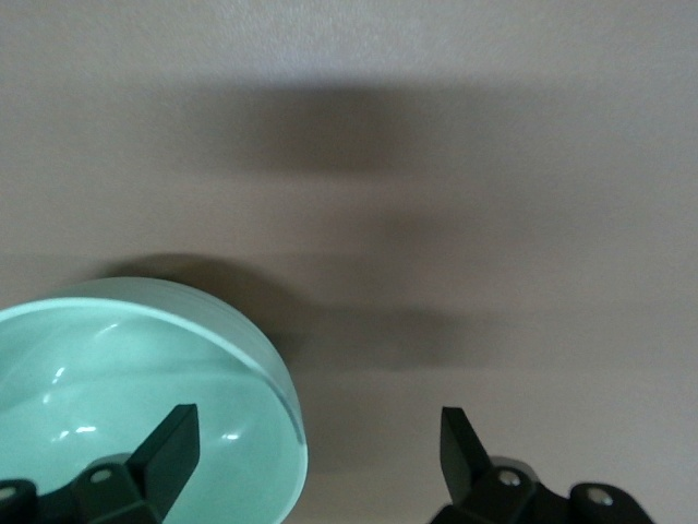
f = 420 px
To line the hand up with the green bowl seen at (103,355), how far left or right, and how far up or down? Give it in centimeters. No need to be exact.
left: 10, up: 1
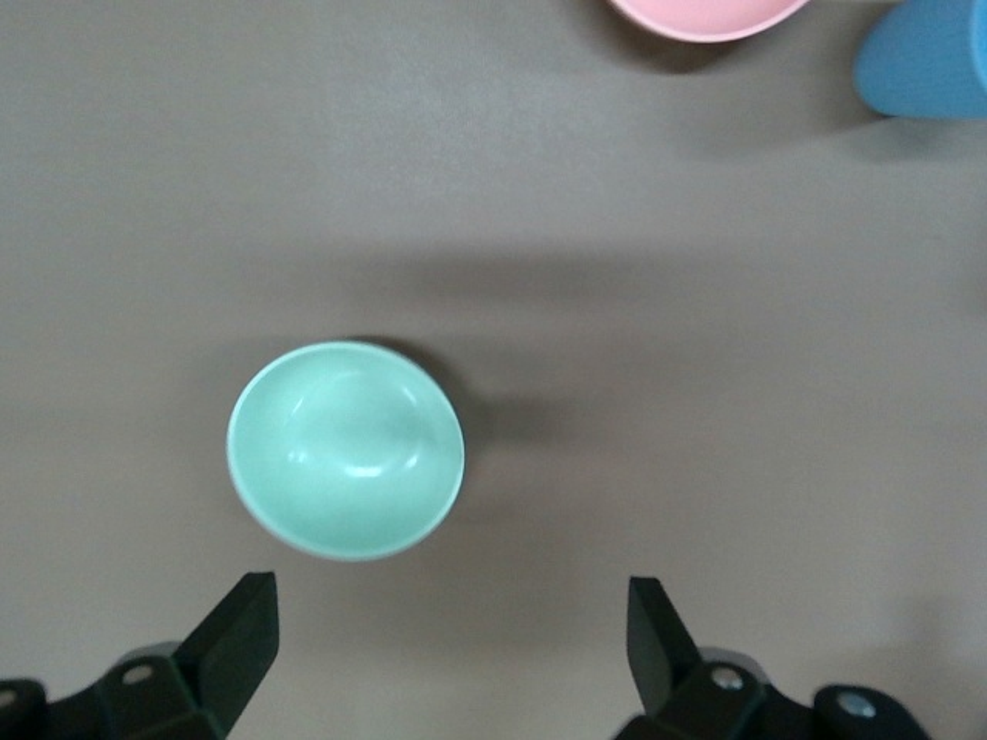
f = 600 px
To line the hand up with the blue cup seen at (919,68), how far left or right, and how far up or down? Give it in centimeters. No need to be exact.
right: 21, up: 19
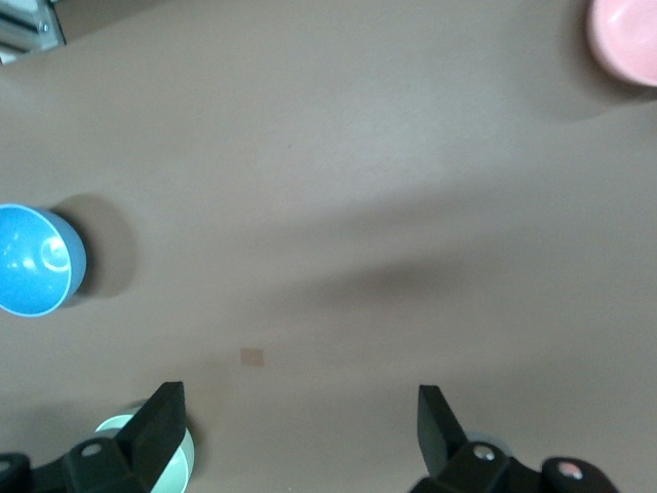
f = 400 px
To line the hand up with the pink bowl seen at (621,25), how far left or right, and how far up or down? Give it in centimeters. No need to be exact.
right: 28, up: 24
